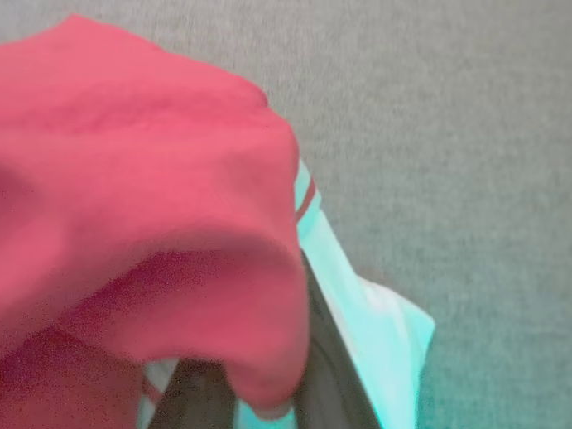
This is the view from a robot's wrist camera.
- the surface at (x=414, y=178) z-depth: 5.6 inches.
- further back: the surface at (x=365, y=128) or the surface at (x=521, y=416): The surface at (x=365, y=128).
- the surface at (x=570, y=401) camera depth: 4.4 inches.
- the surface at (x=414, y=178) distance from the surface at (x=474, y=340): 2.2 inches.
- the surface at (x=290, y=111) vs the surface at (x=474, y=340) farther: The surface at (x=290, y=111).
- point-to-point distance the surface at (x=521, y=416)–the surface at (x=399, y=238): 2.3 inches.
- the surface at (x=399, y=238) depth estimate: 5.2 inches.
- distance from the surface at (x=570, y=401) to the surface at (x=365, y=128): 4.1 inches.
